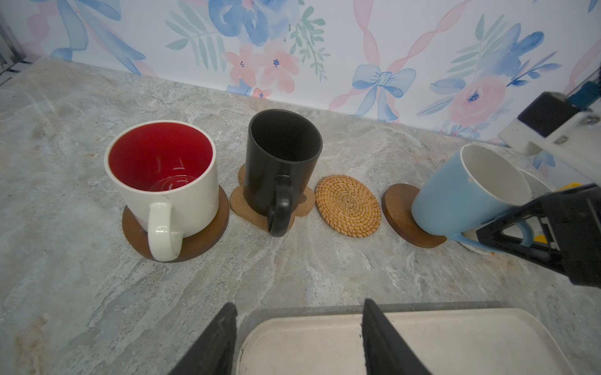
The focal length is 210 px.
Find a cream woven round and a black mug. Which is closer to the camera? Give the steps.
Cream woven round: at (347, 203), depth ≈ 31.9 cm
Black mug: at (285, 142), depth ≈ 27.2 cm
Compare the depths: 27.2 < 31.9
Answer: black mug
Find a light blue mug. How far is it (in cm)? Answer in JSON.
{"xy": [476, 188], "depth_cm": 22.9}
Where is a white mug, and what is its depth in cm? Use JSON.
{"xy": [161, 155], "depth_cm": 21.7}
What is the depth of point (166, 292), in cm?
20.4
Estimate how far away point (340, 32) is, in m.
0.397
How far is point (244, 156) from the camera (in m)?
0.333
